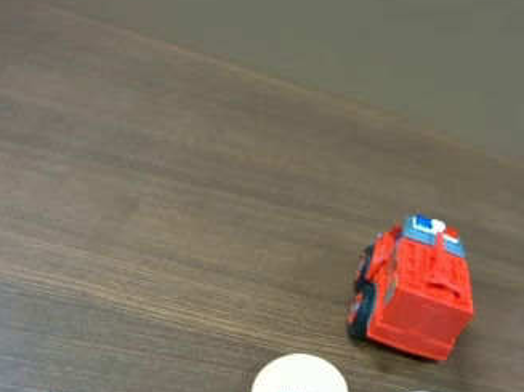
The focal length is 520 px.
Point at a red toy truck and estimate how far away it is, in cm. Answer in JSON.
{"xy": [412, 311], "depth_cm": 28.8}
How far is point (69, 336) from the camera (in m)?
0.267
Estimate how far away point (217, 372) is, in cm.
28.1
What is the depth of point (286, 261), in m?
0.366
